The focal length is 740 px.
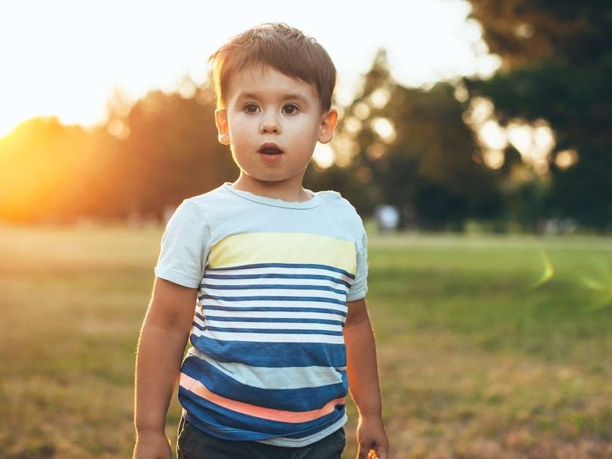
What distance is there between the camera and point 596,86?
10588 mm

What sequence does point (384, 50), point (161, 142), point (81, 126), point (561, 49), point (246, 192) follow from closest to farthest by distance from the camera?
point (246, 192), point (561, 49), point (384, 50), point (161, 142), point (81, 126)

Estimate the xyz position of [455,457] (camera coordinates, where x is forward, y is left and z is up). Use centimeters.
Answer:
(424, -86, -132)

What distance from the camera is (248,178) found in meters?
1.99

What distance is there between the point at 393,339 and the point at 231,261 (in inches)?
266

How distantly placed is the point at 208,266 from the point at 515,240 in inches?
1725

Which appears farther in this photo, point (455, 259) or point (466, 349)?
point (455, 259)

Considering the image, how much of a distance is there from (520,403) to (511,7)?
8161 mm

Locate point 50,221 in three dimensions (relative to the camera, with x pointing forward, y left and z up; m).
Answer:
(67.63, 23.17, 0.74)

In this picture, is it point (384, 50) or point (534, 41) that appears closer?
point (534, 41)

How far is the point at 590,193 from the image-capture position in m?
11.9

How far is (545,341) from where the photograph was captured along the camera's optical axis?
8.35 m

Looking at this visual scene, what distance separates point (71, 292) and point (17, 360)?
611cm

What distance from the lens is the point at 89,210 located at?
65239mm

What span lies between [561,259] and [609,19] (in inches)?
582

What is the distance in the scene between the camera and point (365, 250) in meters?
2.16

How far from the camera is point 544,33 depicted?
499 inches

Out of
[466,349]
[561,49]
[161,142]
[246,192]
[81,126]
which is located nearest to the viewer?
[246,192]

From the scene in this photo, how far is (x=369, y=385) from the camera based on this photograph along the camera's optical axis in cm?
220

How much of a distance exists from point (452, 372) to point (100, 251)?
2171 cm

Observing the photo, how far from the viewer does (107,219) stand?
66.3m

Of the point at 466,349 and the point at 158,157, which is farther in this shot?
the point at 158,157

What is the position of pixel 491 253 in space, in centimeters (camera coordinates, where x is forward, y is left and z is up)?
(2861, -720, -92)
